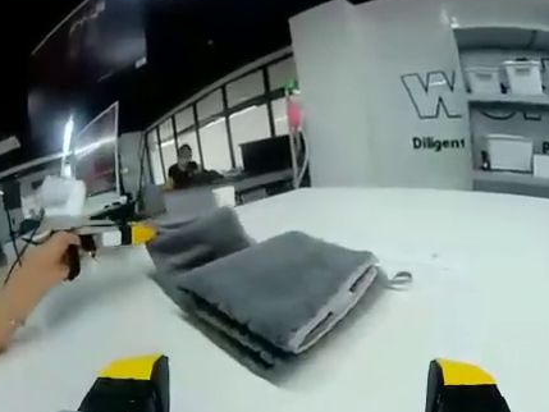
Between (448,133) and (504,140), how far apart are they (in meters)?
0.642

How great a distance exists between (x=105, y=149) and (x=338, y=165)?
8.079ft

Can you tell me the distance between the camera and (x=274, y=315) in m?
0.197

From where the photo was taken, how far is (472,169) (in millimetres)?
1501

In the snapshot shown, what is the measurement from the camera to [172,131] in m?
5.586

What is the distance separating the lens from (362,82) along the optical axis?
7.964 ft

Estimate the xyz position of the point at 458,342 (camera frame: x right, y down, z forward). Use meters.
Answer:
(0.154, 0.110, 0.166)

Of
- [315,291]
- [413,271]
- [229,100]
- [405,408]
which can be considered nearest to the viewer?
[405,408]

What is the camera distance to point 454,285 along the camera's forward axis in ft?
0.823

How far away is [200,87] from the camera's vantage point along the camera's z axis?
167.60 inches

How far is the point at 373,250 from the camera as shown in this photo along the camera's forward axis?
40.1 centimetres

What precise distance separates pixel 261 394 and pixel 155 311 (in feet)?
0.664

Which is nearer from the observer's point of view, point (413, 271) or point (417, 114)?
point (413, 271)

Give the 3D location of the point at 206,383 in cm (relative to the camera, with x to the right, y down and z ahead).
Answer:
(-5.7, 13.9, 17.7)

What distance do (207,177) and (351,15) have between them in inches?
93.84

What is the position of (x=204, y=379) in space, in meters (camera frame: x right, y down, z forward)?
(-0.060, 0.139, 0.183)

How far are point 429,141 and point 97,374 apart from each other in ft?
8.774

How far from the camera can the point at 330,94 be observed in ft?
8.653

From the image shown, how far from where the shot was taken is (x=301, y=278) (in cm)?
24.3

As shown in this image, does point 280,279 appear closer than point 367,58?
Yes

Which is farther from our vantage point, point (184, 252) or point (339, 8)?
point (339, 8)

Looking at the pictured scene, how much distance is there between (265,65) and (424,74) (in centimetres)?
239.4

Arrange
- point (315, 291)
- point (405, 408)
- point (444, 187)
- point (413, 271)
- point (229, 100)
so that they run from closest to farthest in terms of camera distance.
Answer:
1. point (405, 408)
2. point (315, 291)
3. point (413, 271)
4. point (444, 187)
5. point (229, 100)
